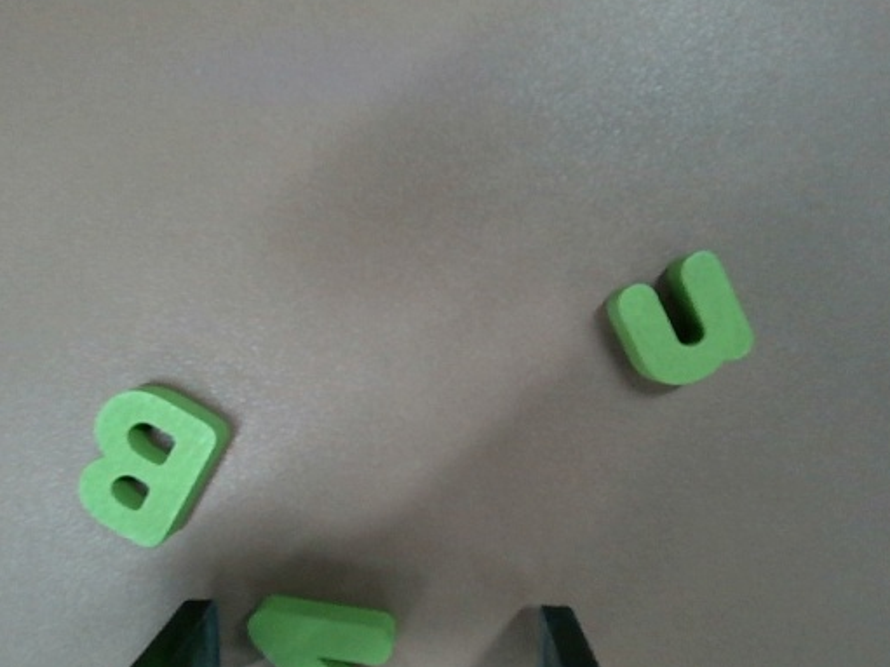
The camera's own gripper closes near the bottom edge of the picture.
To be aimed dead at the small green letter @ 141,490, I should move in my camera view up.
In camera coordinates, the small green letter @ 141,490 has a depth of 0.149 m.
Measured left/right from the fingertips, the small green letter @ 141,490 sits 0.051 m left.
